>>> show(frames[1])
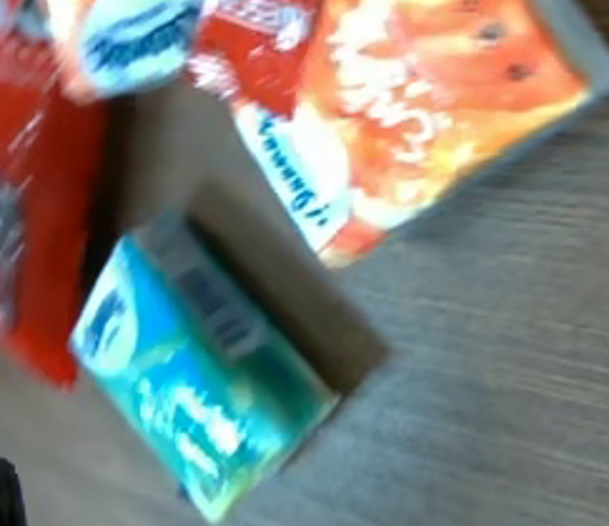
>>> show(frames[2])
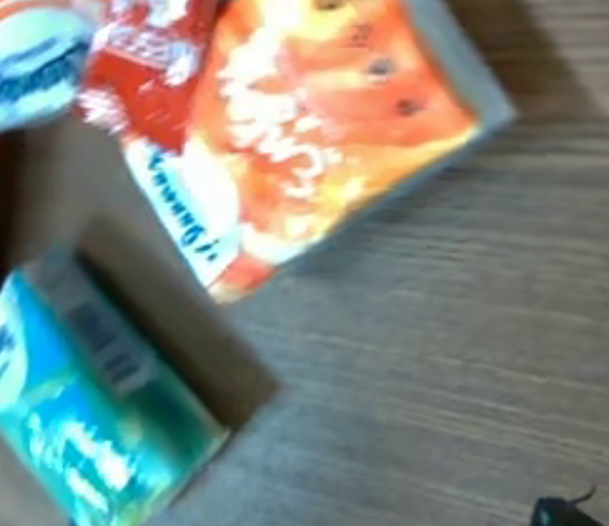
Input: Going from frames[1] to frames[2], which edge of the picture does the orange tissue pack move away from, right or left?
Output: Right
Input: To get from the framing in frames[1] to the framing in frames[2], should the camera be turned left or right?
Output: Right
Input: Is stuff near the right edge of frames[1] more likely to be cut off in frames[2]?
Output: No
